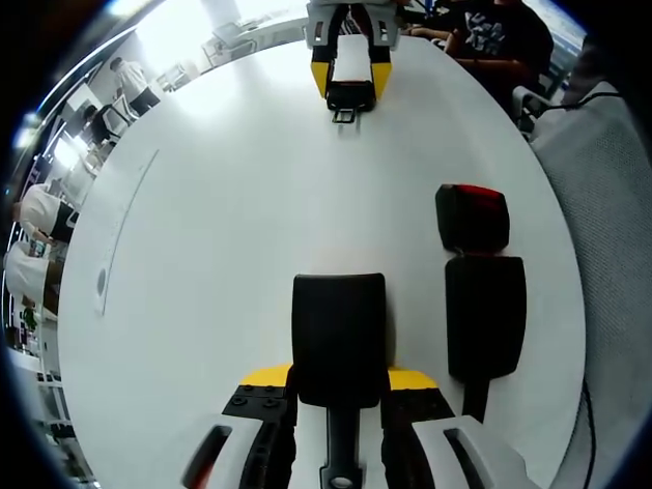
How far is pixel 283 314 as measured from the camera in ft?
0.433

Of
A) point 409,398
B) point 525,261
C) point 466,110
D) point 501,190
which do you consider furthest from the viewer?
point 466,110

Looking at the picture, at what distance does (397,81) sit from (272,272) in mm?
278

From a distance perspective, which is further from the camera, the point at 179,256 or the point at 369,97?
the point at 369,97

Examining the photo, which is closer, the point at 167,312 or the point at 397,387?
the point at 397,387

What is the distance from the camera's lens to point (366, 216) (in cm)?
14.9

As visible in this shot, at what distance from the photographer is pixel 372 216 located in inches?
5.83

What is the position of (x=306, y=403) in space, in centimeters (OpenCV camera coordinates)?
(-1.1, 8.2, 9.2)

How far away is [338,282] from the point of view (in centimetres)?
10.6

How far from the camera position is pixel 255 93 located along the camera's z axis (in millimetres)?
254

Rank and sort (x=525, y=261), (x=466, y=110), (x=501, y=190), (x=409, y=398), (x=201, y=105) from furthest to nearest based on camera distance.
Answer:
1. (x=201, y=105)
2. (x=466, y=110)
3. (x=501, y=190)
4. (x=525, y=261)
5. (x=409, y=398)

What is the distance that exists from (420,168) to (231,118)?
0.237 metres

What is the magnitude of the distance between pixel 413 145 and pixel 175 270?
23.4 cm

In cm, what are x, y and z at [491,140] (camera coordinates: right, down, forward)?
(17.1, -11.5, 16.3)

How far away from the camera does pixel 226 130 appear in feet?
0.737

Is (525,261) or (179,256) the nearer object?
(525,261)

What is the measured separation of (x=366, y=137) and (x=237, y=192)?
4.83 inches

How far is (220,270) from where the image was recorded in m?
0.151

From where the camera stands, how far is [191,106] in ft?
0.985

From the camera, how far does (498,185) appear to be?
14.2 centimetres

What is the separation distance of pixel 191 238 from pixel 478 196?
0.733 ft

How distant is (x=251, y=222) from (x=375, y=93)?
0.608 ft

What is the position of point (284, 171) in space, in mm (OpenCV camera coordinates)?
(-35, -62, 177)
